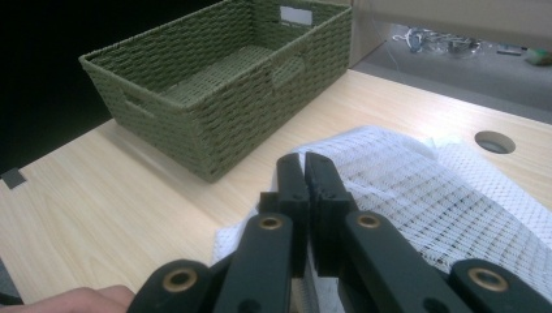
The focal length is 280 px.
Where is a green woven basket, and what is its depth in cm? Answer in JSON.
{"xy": [206, 81], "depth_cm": 56.8}
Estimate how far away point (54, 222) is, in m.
0.355
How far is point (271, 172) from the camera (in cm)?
38.7
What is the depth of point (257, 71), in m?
0.362
